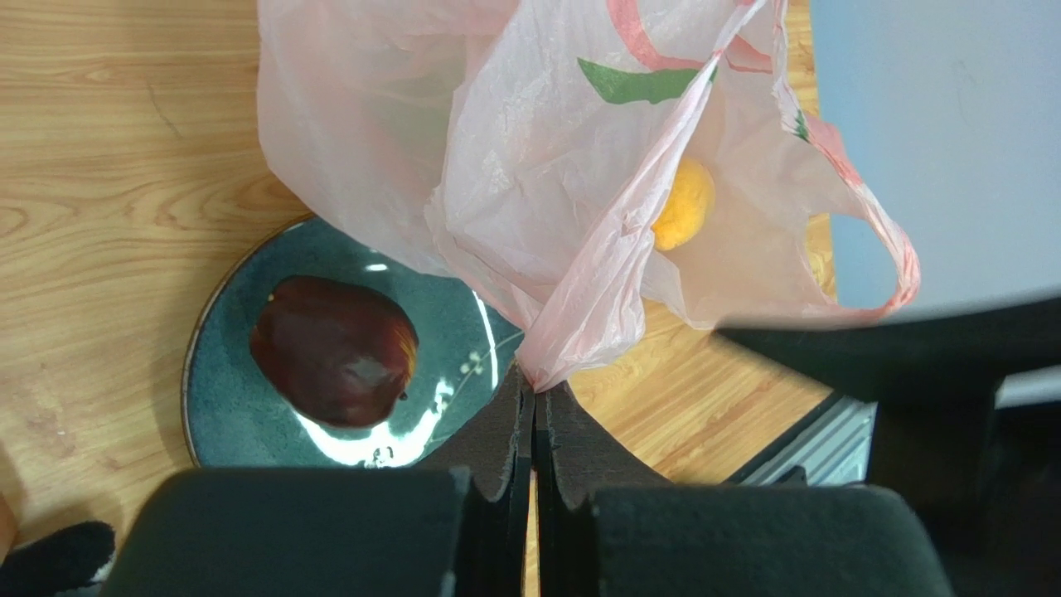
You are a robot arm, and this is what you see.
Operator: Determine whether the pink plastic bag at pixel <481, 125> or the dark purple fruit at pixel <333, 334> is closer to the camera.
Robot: the pink plastic bag
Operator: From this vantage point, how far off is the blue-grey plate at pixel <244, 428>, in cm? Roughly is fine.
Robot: 29 centimetres
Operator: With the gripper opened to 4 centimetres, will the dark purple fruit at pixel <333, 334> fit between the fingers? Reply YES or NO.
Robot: NO
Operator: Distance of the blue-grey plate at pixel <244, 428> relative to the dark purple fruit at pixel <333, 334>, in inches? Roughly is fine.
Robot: 3 inches
